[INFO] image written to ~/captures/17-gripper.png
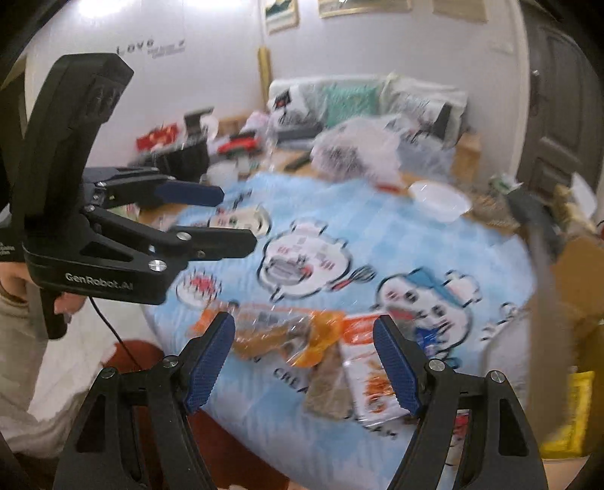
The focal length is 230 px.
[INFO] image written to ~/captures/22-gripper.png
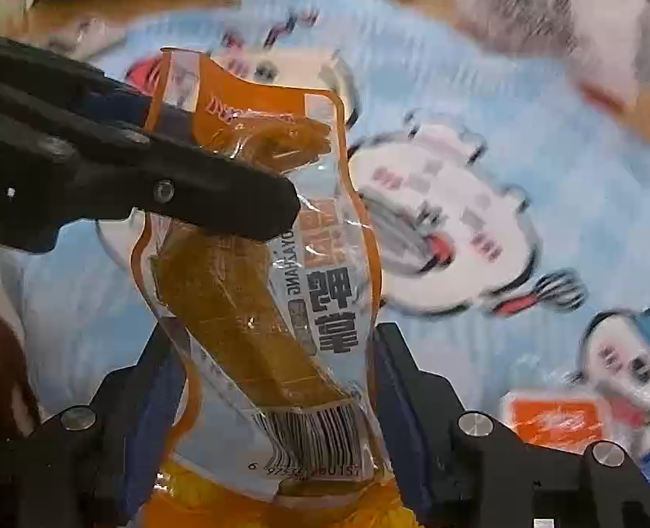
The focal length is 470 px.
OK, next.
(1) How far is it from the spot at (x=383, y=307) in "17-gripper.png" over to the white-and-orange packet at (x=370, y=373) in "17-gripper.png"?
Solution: 3.8 inches
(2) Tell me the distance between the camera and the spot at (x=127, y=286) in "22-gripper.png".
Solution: 8.7 inches
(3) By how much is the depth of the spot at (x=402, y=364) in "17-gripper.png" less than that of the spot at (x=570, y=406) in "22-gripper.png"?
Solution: 5.0 inches
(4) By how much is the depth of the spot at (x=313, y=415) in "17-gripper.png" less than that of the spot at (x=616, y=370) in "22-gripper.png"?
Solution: 1.9 inches
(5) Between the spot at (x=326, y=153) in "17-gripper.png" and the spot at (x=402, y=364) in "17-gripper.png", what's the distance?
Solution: 21.2 inches
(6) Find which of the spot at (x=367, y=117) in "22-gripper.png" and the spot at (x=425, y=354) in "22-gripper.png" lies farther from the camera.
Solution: the spot at (x=367, y=117) in "22-gripper.png"
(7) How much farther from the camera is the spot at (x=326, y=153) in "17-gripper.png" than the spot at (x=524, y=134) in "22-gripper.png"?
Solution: 6.4 inches
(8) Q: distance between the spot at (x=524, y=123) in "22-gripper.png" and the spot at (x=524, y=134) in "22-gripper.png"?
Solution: 0.7 inches
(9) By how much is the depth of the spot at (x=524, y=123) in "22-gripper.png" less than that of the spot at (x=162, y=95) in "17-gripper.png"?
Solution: 34.4 inches
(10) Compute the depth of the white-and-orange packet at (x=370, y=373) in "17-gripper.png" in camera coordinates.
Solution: 7.9 inches
